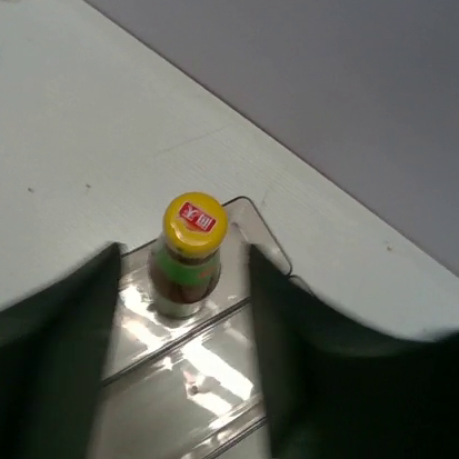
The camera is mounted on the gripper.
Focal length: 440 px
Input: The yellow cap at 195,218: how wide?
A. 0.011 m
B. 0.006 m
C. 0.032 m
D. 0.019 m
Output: C
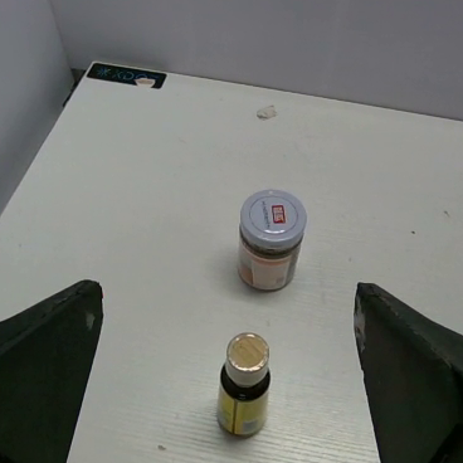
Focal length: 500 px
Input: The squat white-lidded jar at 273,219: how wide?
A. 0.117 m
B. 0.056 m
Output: B
